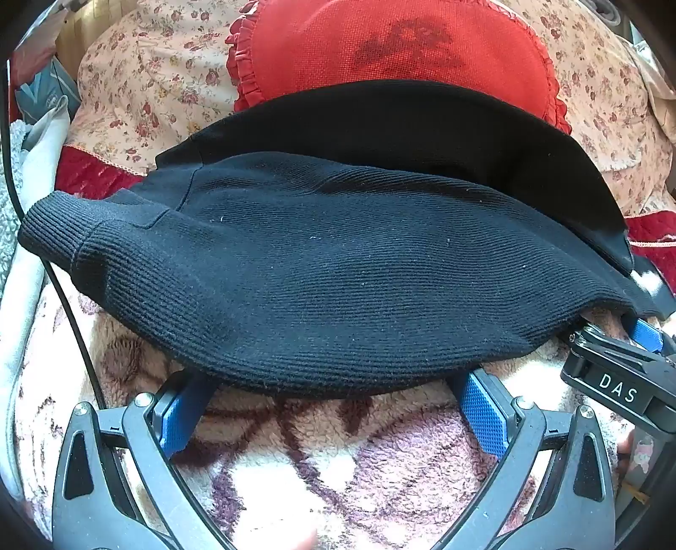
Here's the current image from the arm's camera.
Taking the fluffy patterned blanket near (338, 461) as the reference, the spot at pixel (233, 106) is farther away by 8.2 in.
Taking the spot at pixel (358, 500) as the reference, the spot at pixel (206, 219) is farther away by 3.1 in.
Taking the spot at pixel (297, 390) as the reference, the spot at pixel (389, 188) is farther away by 3.4 in.
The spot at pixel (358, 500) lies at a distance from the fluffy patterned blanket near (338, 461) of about 0.7 in.
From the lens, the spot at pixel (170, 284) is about 3.1 in away.
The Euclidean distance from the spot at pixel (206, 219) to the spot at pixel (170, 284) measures 3.1 in.
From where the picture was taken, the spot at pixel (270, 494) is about 2.6 in away.
